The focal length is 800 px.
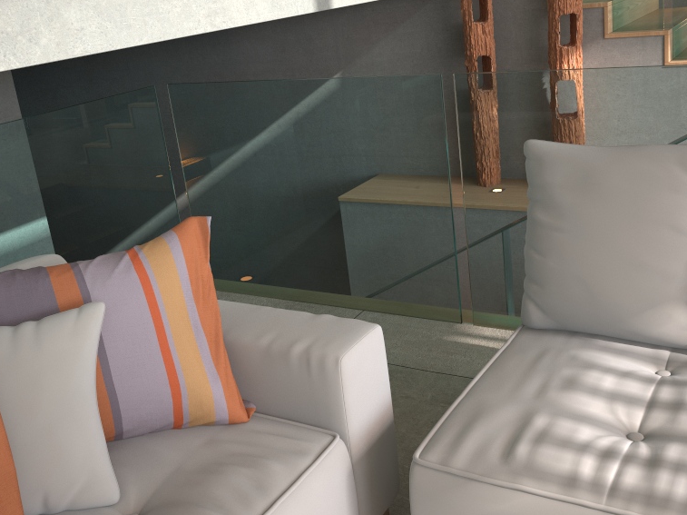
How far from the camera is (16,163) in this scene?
2.98 metres

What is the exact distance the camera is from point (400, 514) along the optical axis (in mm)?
2138

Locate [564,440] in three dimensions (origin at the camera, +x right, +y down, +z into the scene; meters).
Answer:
(0.45, 0.37, 1.65)

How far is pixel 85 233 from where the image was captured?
3285 millimetres

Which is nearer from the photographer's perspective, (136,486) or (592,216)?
(136,486)

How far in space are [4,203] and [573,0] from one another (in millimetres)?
3060

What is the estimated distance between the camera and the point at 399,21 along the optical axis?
5.04 m

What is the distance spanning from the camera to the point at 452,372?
9.19 feet

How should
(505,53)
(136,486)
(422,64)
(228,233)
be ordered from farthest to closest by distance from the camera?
(422,64), (505,53), (228,233), (136,486)

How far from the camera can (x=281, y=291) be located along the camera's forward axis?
11.8 feet

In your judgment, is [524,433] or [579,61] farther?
[579,61]

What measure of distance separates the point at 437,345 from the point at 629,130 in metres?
1.04

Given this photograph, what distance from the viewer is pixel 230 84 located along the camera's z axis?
3.34 meters

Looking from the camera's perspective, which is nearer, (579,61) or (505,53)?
(579,61)

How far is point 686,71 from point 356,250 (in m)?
1.45

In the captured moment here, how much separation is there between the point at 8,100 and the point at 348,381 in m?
3.21

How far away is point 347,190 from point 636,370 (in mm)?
1565

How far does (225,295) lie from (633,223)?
222 cm

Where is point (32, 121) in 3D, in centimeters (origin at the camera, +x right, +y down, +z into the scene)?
(-117, -51, 302)

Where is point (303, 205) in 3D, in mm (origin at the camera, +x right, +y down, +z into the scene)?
(-167, -218, 3362)

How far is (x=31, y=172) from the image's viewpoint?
3.04 meters

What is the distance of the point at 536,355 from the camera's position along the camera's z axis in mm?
2010

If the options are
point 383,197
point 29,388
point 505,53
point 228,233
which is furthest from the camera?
point 505,53
